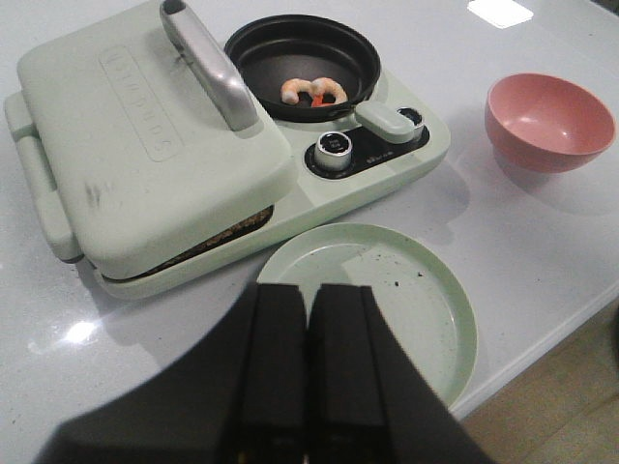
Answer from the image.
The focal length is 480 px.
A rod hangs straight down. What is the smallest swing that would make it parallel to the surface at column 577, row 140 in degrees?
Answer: 32 degrees.
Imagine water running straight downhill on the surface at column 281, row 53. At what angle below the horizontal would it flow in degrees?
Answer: 10 degrees.
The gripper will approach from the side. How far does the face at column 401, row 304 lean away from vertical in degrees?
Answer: 90 degrees.
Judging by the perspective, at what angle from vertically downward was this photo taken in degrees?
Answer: 36 degrees.
